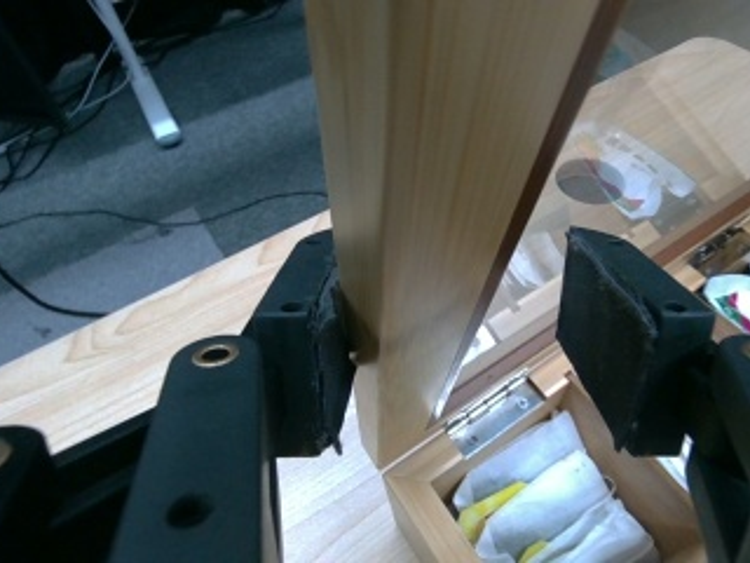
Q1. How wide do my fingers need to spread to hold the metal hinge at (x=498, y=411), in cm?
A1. 1.4 centimeters.

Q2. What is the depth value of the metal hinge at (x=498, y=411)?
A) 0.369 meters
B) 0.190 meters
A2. B)

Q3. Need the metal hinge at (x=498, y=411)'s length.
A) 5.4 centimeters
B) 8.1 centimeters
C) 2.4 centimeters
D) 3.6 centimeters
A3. D)

